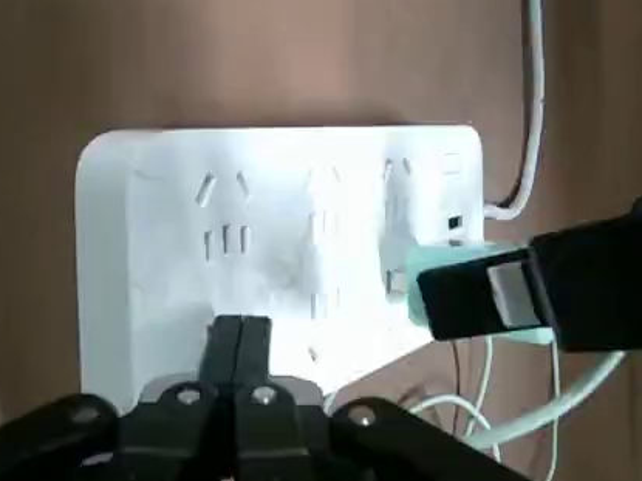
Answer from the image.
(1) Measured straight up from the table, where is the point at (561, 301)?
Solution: Around 9.2 cm
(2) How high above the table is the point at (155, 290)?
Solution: Around 2.6 cm
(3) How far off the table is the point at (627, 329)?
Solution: Around 10.8 cm
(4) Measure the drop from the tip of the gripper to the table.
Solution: Around 3.4 cm
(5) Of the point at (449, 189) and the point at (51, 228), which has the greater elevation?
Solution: The point at (449, 189)
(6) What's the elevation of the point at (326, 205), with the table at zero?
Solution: Around 2.8 cm
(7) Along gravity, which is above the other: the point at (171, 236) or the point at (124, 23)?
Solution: The point at (171, 236)
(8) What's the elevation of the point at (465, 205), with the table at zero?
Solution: Around 3.0 cm
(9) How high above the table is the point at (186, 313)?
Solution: Around 2.7 cm
